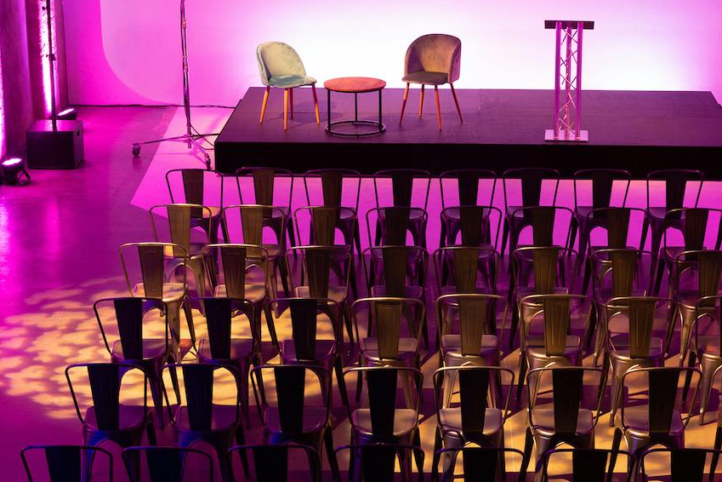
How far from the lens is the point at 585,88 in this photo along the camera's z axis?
1508 centimetres

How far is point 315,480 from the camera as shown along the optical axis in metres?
6.69

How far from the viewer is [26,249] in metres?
11.6

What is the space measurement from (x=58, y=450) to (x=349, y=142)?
676 centimetres

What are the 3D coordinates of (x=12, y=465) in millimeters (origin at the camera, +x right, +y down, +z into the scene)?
(-1891, 1215, 7991)

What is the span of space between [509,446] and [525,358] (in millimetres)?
507

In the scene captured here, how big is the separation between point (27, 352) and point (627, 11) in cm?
803

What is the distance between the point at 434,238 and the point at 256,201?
1.66m

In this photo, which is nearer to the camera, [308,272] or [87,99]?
[308,272]

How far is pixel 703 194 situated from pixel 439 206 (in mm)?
2402

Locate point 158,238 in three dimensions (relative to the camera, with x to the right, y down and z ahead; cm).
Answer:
(-163, -3, 1173)

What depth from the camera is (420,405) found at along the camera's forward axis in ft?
25.1

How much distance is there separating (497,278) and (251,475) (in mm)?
3514

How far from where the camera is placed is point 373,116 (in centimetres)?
1369

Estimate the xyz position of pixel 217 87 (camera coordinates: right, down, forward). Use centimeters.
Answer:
(-157, -168, 1575)

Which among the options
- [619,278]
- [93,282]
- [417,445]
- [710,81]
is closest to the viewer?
[417,445]

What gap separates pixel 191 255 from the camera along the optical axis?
981cm

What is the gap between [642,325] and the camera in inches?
308

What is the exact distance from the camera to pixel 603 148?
12.4m

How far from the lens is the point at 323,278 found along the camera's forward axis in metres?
8.86

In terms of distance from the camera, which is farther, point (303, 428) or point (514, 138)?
point (514, 138)

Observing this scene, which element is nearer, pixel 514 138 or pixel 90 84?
pixel 514 138

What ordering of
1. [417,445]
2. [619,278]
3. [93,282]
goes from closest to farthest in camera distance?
[417,445] → [619,278] → [93,282]
